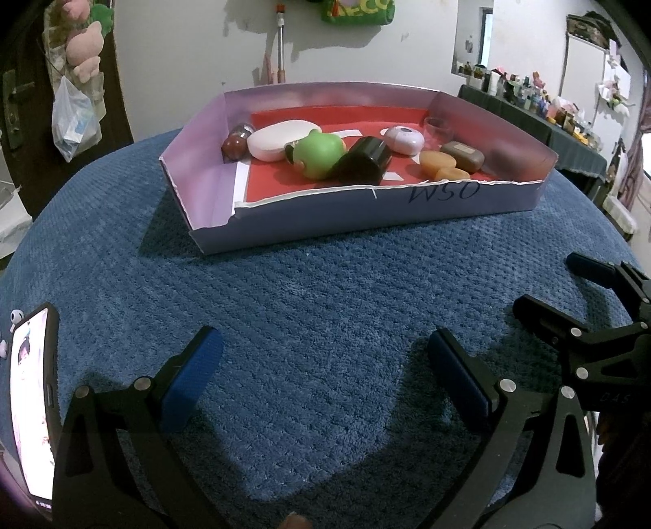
| point-to-point distance the point at <238, 73>–the point at <245, 431> (centimetres) | 126 |
| the point at <238, 73> depth estimate (centimetres) | 87 |
| farther of the point at <496, 198> and the point at <420, 386> | point at <496, 198> |
